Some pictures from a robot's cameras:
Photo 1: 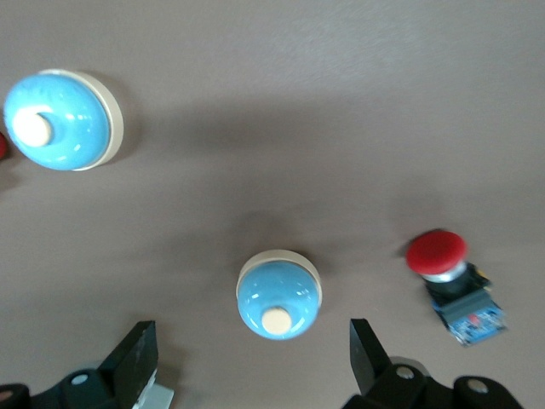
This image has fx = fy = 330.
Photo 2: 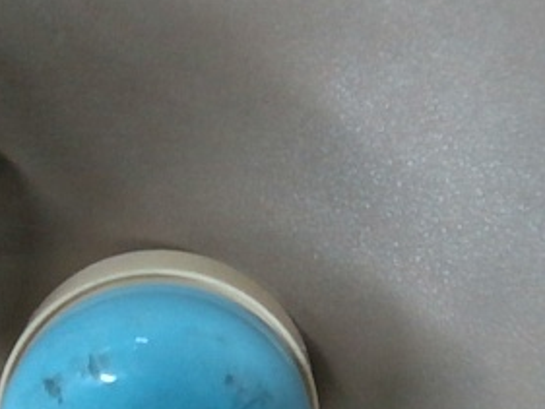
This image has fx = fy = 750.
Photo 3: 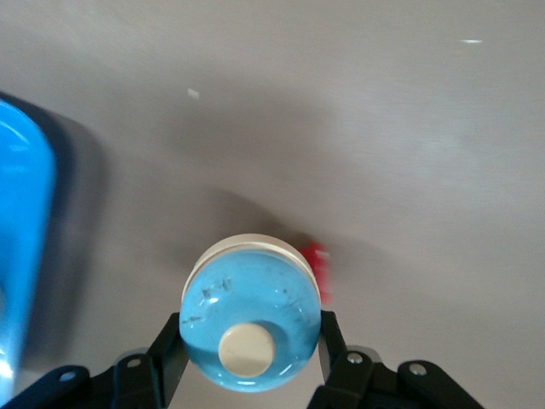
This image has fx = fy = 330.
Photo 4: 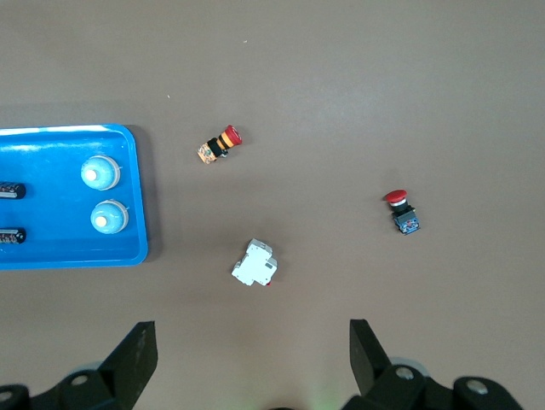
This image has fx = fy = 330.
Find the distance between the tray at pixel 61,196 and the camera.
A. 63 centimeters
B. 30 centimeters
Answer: A
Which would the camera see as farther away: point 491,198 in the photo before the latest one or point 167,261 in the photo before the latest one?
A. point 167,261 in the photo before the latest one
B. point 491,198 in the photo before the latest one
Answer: A
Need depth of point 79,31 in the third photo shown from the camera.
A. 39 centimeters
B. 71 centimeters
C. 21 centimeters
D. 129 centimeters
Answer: C
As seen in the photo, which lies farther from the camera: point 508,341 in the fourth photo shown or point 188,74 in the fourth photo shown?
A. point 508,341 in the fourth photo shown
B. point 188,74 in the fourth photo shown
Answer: A
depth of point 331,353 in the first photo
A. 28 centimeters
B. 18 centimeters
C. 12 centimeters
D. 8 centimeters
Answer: A
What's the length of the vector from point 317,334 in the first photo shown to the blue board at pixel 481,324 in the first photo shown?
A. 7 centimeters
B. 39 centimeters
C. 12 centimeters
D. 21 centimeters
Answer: C
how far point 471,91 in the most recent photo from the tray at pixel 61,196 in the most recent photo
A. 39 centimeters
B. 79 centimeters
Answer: B
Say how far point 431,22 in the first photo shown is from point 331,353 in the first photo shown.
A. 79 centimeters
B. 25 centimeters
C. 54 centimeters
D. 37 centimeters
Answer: B
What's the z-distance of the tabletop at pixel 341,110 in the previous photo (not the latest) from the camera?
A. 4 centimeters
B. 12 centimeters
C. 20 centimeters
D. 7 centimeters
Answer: C
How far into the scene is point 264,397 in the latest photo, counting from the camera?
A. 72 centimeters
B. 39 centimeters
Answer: A
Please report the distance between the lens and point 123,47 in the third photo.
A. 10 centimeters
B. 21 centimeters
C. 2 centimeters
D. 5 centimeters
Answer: B
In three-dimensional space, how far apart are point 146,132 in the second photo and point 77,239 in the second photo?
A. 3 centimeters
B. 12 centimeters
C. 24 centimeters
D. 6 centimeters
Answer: A
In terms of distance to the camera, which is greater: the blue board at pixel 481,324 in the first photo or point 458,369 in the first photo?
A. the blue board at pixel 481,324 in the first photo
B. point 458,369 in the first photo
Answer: B
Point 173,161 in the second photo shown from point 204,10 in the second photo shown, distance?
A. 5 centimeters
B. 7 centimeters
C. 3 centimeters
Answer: C
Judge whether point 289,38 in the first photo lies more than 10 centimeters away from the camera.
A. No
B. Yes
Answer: B
